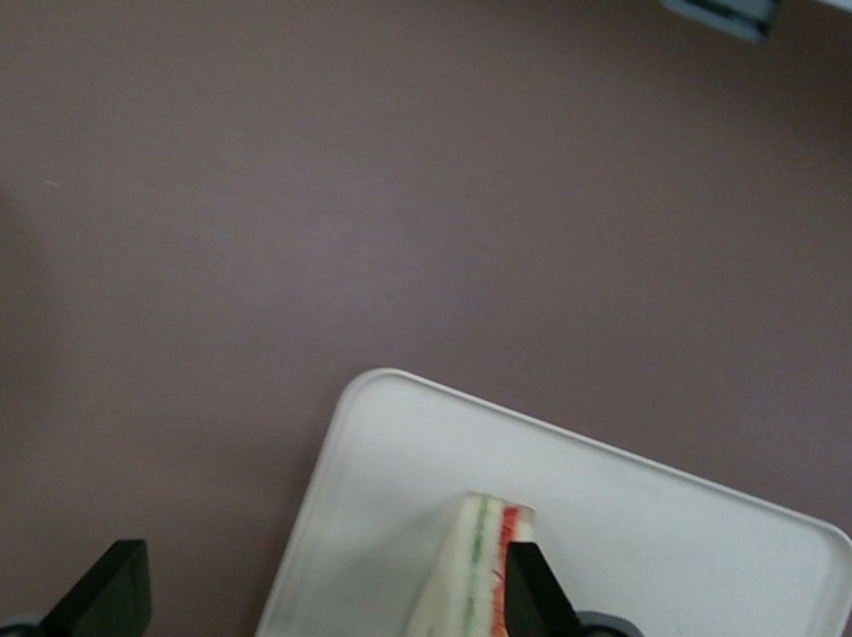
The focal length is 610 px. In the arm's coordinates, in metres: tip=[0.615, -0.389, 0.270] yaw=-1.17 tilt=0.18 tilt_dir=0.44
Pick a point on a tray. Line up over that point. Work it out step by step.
Tray: at (700, 562)
Spot straight below the gripper: (360, 436)
Gap right in the image ≈ 0.236 m
Gap up in the image ≈ -0.090 m
Image right, in the arm's axes = (cos(yaw), sin(yaw)) = (cos(-1.17), sin(-1.17)) = (0.390, -0.921)
Image up, in the arm's axes = (-sin(yaw), cos(yaw)) = (0.921, 0.390)
Move = gap right · image right + gap up · image up = 0.236 · (0.390, -0.921) + (-0.090) · (0.921, 0.390) = (0.009, -0.252) m
Target = tip + move = (0.615, -0.389) + (0.009, -0.252) = (0.624, -0.641) m
Length of the move = √(0.009² + (-0.252)²) = 0.252 m
Lined up before moving (within 0.02 m)? 0.252 ≥ 0.02, so no
